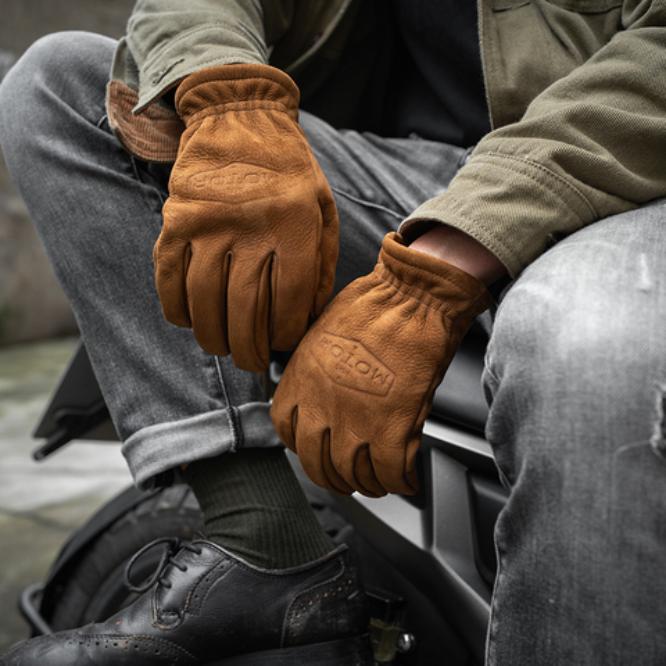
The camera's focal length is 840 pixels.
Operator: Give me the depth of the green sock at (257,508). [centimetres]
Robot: Approx. 73.9 cm
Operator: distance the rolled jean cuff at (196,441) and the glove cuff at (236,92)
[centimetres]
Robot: Approx. 29.4 cm
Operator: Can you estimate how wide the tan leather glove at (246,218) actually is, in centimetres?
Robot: Approx. 13.2 cm
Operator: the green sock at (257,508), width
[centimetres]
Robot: Approx. 9.4 cm
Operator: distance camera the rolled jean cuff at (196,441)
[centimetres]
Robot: Approx. 72.3 cm
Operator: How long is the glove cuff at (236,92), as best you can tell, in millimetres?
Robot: Approx. 98 mm
